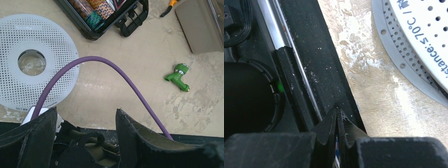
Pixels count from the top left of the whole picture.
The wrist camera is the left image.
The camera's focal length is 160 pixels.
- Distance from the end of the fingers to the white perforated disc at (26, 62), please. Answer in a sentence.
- From the end effector fingertips to the white perforated disc at (26, 62) it is 281 mm.
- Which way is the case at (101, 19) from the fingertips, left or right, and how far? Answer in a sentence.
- The side-to-side move that centers the gripper on the case at (101, 19) is 28 mm right.
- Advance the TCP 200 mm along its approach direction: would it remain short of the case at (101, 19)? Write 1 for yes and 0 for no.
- 1
